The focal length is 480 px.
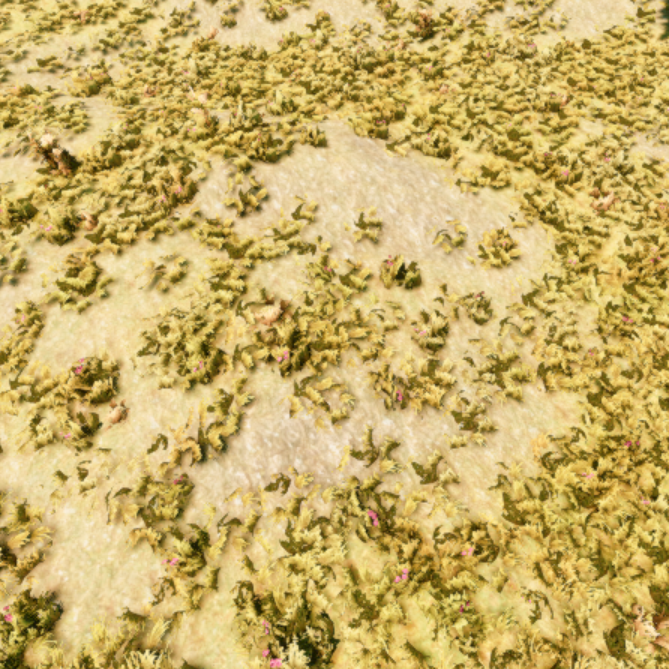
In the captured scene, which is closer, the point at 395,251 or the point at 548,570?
the point at 548,570

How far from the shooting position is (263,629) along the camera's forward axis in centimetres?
532

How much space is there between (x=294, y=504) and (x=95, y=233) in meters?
5.24

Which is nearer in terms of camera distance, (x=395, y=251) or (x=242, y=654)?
(x=242, y=654)

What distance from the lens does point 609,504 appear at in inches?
256

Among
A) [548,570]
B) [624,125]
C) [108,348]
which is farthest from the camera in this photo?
[624,125]

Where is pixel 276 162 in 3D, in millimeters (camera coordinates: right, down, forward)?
(-1052, -3131, 8377)

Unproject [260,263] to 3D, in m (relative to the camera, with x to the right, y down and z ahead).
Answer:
(-1.19, -1.16, 7.55)

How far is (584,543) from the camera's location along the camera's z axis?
20.4 ft

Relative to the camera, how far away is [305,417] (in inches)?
255

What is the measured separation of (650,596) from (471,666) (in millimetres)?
2394

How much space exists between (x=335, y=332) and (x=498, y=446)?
9.13 ft

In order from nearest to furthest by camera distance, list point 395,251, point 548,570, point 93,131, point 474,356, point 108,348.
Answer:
point 548,570 < point 108,348 < point 474,356 < point 395,251 < point 93,131

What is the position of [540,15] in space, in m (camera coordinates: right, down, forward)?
(5.63, -8.71, 12.18)

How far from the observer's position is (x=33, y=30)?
11.5 meters

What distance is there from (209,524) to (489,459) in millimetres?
3725

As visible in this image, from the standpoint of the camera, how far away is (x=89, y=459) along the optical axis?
6.24 metres

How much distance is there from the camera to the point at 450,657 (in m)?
5.38

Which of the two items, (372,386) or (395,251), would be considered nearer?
(372,386)

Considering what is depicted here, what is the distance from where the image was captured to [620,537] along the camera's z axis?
20.7 ft

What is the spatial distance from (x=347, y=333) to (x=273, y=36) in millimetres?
9434

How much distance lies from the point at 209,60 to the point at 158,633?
1213 centimetres

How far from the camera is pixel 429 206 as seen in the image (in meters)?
8.66
